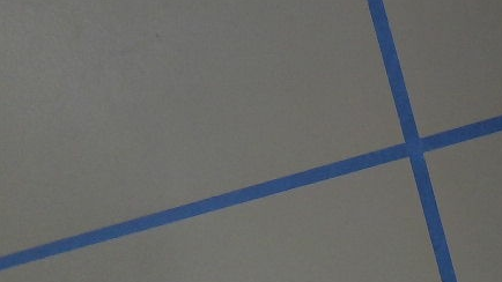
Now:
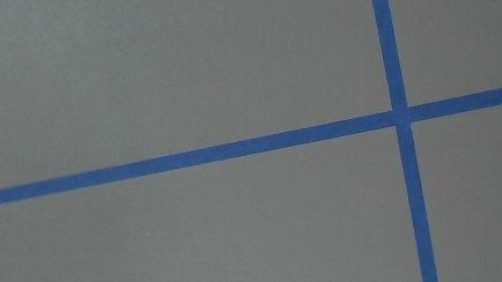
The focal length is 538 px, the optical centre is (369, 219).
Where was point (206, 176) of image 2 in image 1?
[237, 216]
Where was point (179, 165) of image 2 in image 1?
[212, 208]
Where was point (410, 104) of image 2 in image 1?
[421, 135]
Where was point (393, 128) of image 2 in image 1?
[407, 159]
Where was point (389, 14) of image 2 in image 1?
[395, 53]
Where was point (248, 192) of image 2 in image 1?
[276, 228]
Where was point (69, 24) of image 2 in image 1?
[106, 88]
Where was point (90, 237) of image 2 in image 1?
[137, 280]
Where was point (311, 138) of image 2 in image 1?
[331, 174]
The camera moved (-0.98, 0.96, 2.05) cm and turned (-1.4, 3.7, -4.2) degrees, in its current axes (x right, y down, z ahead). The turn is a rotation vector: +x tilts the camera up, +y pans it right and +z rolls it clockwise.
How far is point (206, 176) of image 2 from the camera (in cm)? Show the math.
Same point in image 1: (237, 216)
Lens distortion: small
Corrected for the turn = (237, 216) rotated by (1.4, -3.7, 4.2) degrees = (201, 192)
Parallax in y = 192 - 176 = 16 px
Pixels from centre = 192 - 219 = -27 px
Depth = (focal length * move down - pixels from centre * move ahead) / parallax = (538 * 0.96 - (-27) * 2.05) / 16 = (516.48 - (-55.35)) / 16 = 571.83 / 16 = 35.7 cm
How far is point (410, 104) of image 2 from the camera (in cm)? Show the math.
Same point in image 1: (421, 135)
Lens distortion: small
Corrected for the turn = (421, 135) rotated by (1.4, -3.7, 4.2) degrees = (393, 125)
Parallax in y = 125 - 104 = 21 px
Pixels from centre = 125 - 219 = -94 px
Depth = (focal length * move down - pixels from centre * move ahead) / parallax = (538 * 0.96 - (-94) * 2.05) / 21 = (516.48 - (-192.7)) / 21 = 709.18 / 21 = 33.8 cm
